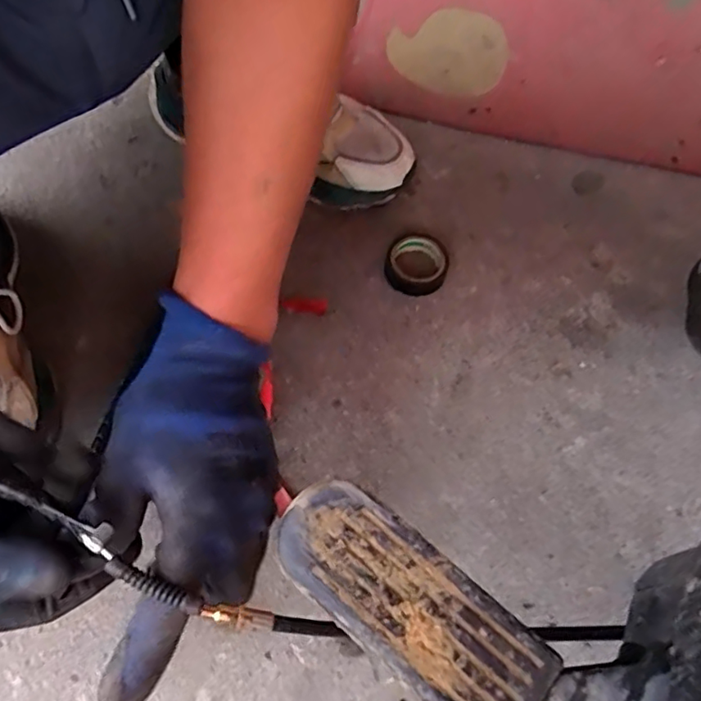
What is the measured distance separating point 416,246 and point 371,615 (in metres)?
0.38

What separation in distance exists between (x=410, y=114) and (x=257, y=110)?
0.36 meters

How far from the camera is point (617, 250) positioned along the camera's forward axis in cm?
52.9

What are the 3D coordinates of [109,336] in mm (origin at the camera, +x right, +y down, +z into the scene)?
(-198, -12, 466)

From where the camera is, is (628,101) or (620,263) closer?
(620,263)

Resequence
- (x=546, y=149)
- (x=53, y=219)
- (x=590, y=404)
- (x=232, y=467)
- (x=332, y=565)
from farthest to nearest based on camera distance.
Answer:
(x=546, y=149) → (x=53, y=219) → (x=590, y=404) → (x=232, y=467) → (x=332, y=565)

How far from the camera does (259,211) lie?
0.27m

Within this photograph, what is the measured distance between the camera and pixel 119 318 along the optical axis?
47.1cm

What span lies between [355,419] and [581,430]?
177 mm

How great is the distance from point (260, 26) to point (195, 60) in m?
0.04

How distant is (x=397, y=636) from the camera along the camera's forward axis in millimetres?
170

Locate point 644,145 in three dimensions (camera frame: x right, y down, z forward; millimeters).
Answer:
(304, -212, 586)

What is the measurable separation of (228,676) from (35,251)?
37.9cm

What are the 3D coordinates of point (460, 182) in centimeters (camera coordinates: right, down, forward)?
(10.7, -16.3, 54.9)

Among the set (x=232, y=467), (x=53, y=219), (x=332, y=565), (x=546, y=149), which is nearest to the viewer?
(x=332, y=565)

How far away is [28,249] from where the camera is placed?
0.49 metres

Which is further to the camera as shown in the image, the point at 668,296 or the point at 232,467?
the point at 668,296

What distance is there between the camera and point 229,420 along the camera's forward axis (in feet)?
0.88

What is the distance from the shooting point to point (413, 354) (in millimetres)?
476

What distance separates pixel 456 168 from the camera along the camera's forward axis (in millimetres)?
554

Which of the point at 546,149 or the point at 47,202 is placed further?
the point at 546,149

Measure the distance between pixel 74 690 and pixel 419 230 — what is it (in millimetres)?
438

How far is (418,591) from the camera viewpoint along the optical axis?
175 mm
